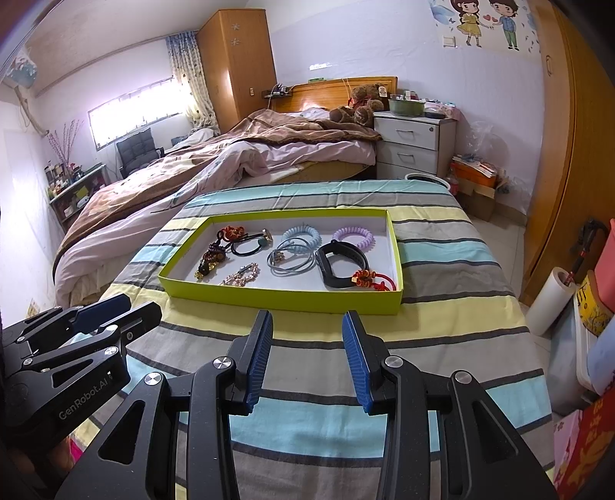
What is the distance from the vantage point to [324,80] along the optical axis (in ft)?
5.43

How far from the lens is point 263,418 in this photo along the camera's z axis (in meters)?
0.15

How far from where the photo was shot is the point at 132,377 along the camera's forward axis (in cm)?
17.7

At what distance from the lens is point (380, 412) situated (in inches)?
2.60

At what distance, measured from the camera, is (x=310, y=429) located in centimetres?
14.0

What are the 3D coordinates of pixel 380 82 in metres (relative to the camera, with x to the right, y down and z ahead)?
(0.538, -1.260, 1.286)

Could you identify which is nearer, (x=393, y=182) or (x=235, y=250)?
(x=235, y=250)

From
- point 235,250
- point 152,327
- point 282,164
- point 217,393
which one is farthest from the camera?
point 282,164

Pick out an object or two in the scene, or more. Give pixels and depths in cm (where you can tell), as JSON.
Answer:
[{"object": "shallow lime-green box", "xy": [284, 299], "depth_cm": 22.0}, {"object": "black wristband", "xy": [340, 265], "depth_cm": 27.6}, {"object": "red knotted charm", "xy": [375, 281], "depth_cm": 24.8}, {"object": "paper roll", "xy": [548, 302]}, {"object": "gold chain bracelet", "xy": [241, 274]}, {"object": "black hair tie", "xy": [250, 244]}]

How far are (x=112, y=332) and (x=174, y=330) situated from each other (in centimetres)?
14.8

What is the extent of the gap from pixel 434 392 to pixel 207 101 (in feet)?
10.46

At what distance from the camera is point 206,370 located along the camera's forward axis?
0.239 feet

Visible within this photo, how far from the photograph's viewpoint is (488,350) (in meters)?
0.16

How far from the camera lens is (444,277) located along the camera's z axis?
23.4 centimetres

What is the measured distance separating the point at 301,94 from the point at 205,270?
2241mm

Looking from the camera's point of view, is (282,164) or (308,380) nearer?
(308,380)

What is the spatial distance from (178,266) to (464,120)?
1.66 m

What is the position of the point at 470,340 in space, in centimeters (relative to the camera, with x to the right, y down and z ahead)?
(15.3, 7.6, 17.1)
